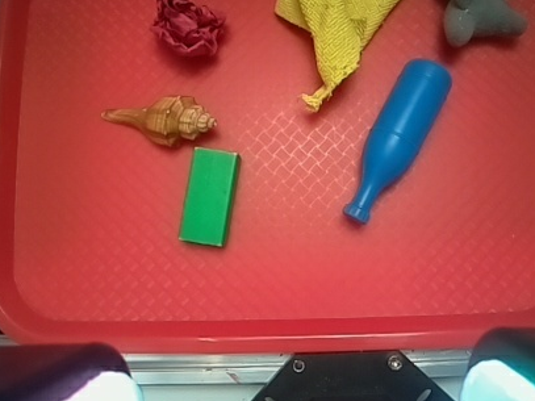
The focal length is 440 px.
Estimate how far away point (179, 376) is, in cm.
28.4
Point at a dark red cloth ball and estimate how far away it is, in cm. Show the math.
Location: (186, 20)
Edge pixels: (163, 42), (207, 7)
Span in pixels = sqrt((207 - 163)**2 + (42 - 7)**2) = 56 px
Actual span ~ 3.7 cm
Distance = focal length * actual span / span in pixels = 440 * 3.7 / 56 = 29.1 cm
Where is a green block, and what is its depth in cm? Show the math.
Location: (210, 196)
Edge pixels: (201, 245), (217, 150)
Span in pixels = sqrt((217 - 201)**2 + (245 - 150)**2) = 96 px
Actual span ~ 6.2 cm
Distance = focal length * actual span / span in pixels = 440 * 6.2 / 96 = 28.4 cm
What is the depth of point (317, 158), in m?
0.295
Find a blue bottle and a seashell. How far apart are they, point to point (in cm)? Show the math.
Blue bottle: pixel (398, 138), depth ~ 27.1 cm
Seashell: pixel (168, 121), depth ~ 27.1 cm
Offset in the image plane ~ 14.5 cm
Depth offset = 27.1 - 27.1 = 0.0 cm
Distance = sqrt(offset in the image plane**2 + depth offset**2) = sqrt(14.5**2 + 0.0**2) = 14.5 cm
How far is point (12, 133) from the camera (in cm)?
30.2
